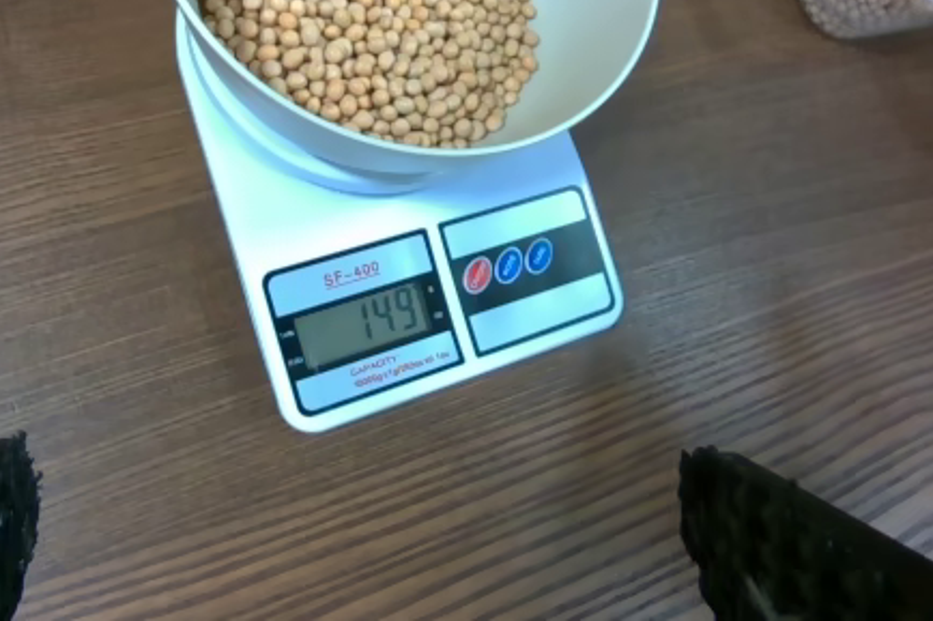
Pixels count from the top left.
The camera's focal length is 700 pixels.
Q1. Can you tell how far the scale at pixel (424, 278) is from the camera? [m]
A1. 0.275m

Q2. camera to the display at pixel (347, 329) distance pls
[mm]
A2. 265mm

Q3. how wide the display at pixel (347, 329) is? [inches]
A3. 0.8in

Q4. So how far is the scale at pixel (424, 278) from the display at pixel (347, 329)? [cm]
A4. 3.7cm

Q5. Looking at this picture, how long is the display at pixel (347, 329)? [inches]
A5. 2.0in

